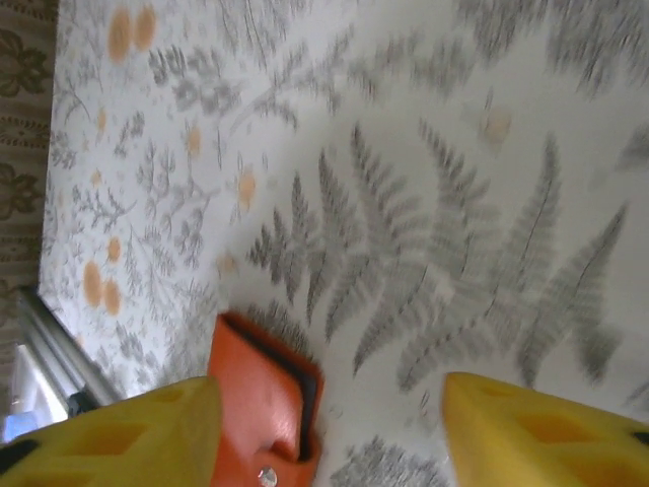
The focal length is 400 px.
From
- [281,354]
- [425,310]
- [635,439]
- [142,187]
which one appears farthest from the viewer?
[142,187]

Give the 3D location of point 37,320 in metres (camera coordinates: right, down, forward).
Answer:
(-0.333, 0.088, 0.448)

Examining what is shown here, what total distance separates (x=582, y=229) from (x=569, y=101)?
37 mm

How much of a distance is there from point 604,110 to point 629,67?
0.012 meters

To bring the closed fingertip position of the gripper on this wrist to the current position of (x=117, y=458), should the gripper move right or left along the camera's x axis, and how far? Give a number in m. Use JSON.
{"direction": "left", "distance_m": 0.033}

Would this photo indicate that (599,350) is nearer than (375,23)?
Yes

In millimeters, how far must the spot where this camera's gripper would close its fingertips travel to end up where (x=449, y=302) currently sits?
63

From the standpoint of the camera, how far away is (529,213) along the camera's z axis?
122 mm

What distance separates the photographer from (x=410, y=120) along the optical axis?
0.480 feet

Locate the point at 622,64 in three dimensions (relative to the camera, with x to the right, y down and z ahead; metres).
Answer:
(0.080, -0.048, 0.106)

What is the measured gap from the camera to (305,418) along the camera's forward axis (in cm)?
17.5

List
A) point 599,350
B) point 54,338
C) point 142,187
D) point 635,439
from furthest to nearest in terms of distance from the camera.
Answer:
point 54,338
point 142,187
point 599,350
point 635,439

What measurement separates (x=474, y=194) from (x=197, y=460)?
0.110 m

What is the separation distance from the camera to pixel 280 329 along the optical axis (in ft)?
0.634

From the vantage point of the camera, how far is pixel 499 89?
126 mm

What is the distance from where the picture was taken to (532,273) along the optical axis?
122mm

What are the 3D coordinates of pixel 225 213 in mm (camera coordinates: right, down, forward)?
(-56, -16, 219)

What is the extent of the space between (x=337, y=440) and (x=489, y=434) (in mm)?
119

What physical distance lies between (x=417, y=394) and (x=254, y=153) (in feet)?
0.447

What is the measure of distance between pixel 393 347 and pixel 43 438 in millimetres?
115

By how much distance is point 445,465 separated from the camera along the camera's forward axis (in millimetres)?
141

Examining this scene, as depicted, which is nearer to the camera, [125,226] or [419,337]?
[419,337]

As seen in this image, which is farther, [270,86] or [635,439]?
[270,86]

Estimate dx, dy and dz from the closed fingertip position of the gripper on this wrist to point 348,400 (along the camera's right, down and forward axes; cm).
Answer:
(0.8, 3.1, 7.5)

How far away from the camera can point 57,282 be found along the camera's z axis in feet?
1.311

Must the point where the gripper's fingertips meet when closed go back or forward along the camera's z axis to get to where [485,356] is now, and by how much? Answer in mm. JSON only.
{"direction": "forward", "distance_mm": 38}

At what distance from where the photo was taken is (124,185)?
29.8 centimetres
